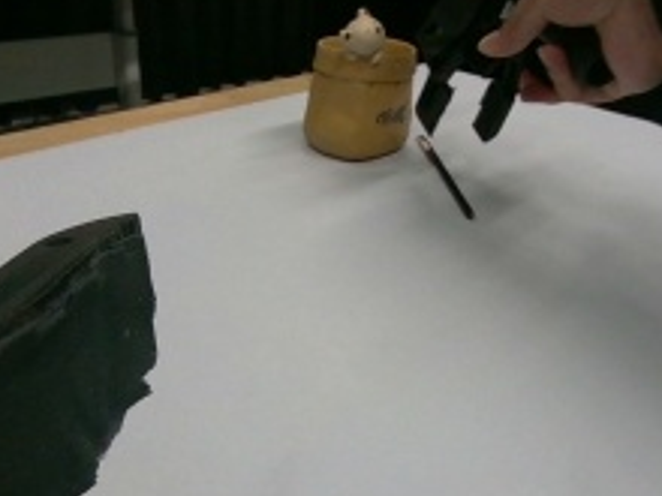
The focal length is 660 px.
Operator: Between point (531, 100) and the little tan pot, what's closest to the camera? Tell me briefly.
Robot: Point (531, 100), by the look of it.
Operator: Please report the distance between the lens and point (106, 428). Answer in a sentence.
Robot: It's roughly 84 millimeters from the lens.
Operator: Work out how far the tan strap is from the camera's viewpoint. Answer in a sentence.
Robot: I don't see any tan strap in this image.
